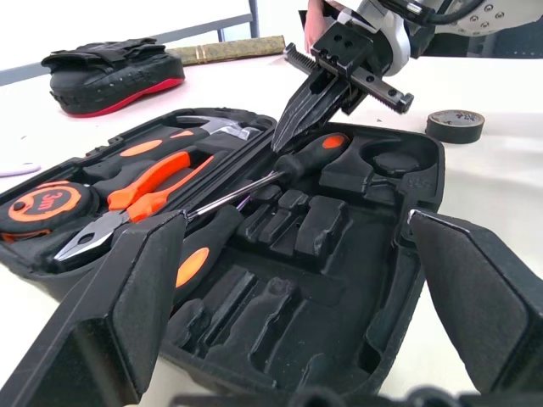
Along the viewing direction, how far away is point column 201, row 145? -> 29.1 cm
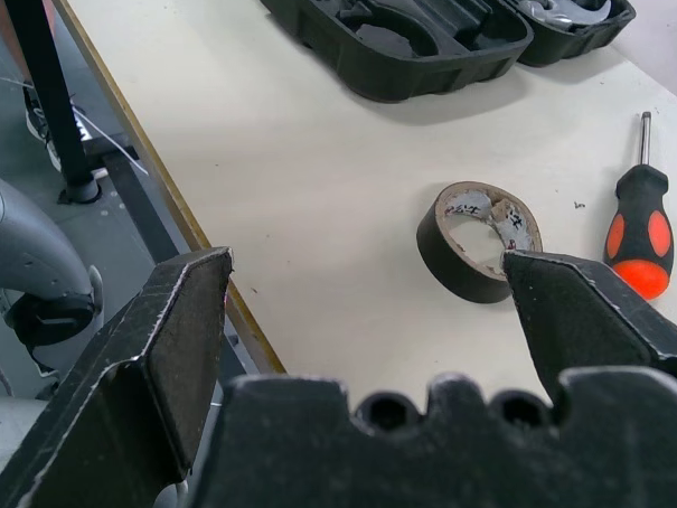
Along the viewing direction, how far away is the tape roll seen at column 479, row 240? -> 19.0 cm
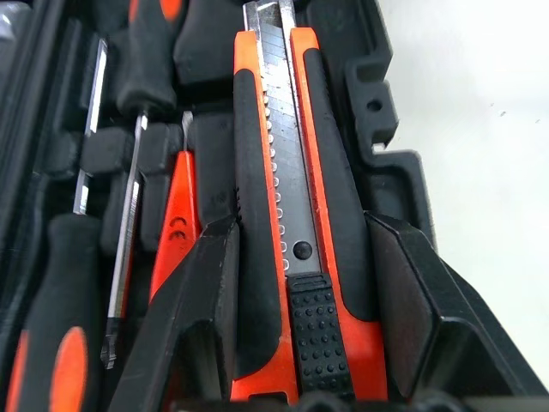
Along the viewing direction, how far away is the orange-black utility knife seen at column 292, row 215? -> 10.6 cm
